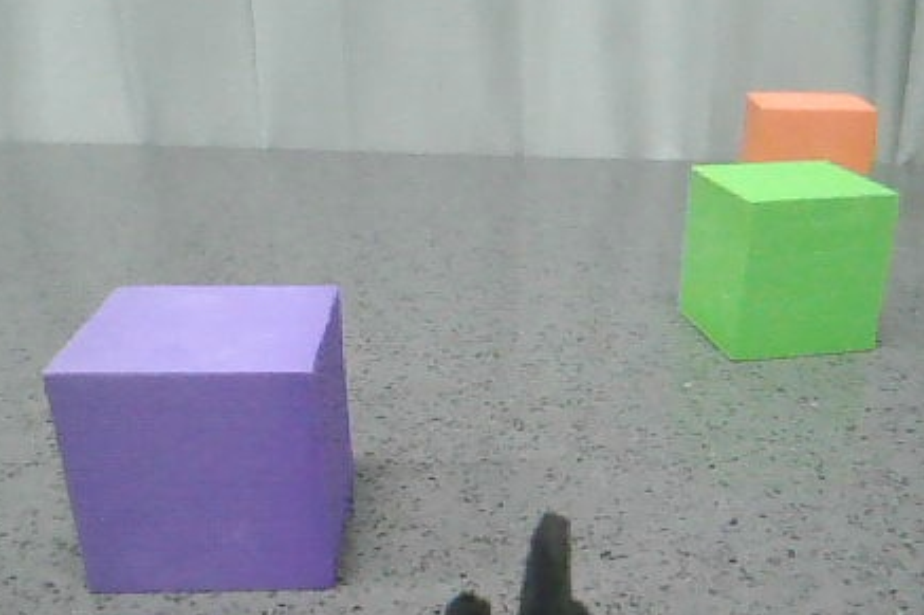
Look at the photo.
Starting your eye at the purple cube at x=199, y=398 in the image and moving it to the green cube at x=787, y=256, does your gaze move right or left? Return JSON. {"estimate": "right"}
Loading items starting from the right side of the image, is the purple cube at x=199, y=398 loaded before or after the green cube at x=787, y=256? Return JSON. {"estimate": "after"}
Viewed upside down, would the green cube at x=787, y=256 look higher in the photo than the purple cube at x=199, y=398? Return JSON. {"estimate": "no"}
